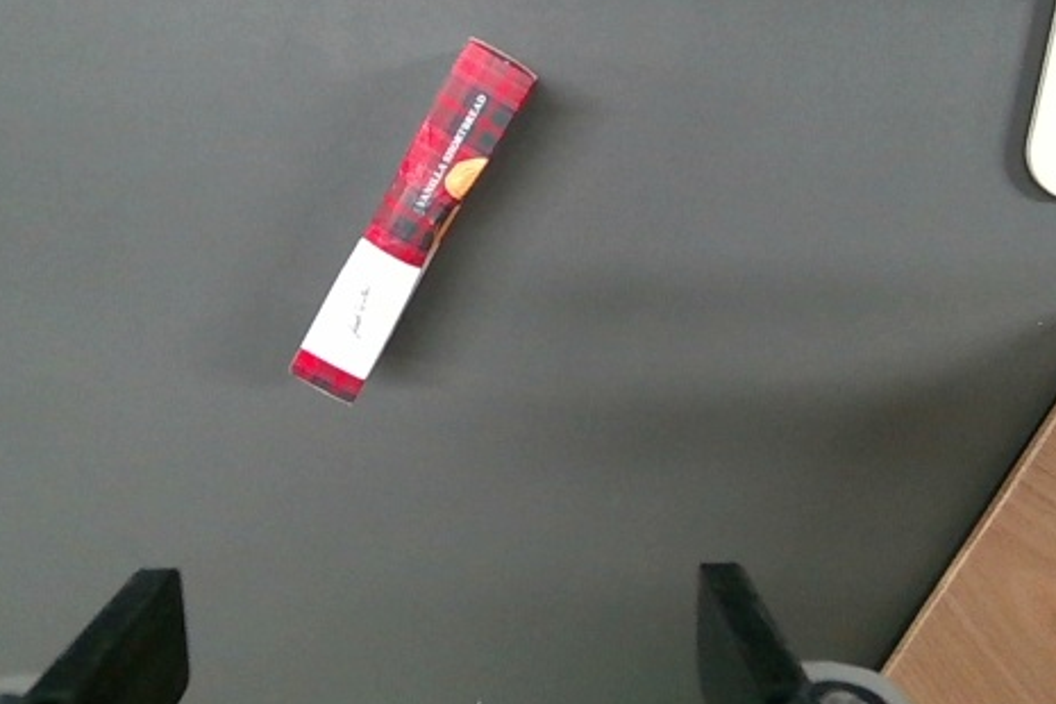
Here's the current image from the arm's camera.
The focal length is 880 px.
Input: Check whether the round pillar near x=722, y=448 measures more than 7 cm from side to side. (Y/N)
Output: I can't answer that: there isn't a round pillar in the photo.
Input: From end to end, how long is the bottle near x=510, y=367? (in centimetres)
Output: I can't answer that: there isn't a bottle in the photo.
